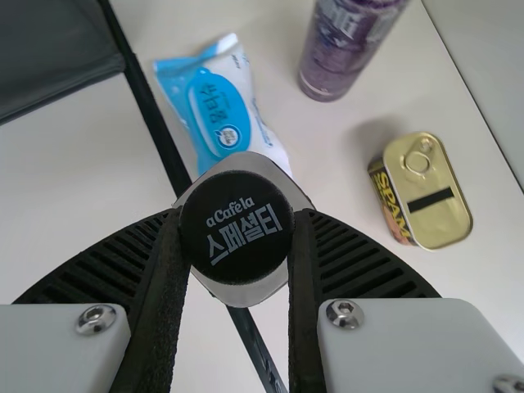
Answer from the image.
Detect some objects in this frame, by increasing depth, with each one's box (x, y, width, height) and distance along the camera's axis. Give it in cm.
1. purple bottle: [299, 0, 109, 102], 21.8 cm
2. blue wet wipes pack: [154, 34, 137, 142], 27.2 cm
3. spam can: [368, 133, 104, 117], 28.0 cm

